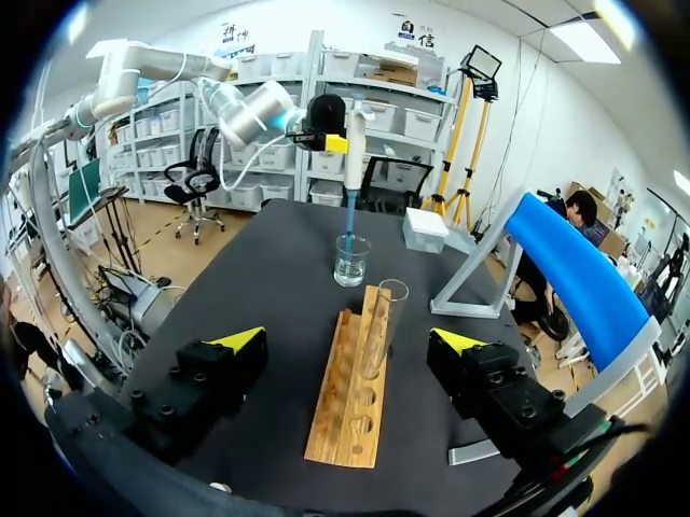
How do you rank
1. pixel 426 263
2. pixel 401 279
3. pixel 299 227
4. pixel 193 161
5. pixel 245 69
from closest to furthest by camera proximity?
pixel 401 279 → pixel 426 263 → pixel 299 227 → pixel 245 69 → pixel 193 161

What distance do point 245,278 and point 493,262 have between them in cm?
241.7

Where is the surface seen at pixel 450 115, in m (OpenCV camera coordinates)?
(0.891, -1.203, 1.610)

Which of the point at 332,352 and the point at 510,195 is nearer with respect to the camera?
the point at 332,352

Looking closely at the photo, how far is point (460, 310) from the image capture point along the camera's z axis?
1.308 ft

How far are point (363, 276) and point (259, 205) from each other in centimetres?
192.6

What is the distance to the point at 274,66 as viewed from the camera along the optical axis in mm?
1351

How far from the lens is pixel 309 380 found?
0.272m

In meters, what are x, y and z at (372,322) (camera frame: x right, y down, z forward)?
(0.018, 0.054, 0.167)

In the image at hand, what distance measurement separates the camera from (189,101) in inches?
61.93

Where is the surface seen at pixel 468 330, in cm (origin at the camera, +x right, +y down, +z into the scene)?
(22.6, 15.0, 37.2)

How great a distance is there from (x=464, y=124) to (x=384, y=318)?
2.384 meters

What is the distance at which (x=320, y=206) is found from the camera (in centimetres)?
73.4

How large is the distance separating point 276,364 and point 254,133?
47.2 cm

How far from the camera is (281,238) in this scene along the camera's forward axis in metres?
0.549

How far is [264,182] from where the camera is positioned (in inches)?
80.79

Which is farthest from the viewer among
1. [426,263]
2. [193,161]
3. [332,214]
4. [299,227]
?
[193,161]

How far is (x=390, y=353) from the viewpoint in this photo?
0.324m

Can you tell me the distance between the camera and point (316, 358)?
11.97 inches

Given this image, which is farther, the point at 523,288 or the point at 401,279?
the point at 523,288

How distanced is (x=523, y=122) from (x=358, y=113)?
2676mm

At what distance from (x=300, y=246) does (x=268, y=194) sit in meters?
1.693

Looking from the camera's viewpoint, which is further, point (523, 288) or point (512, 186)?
point (512, 186)
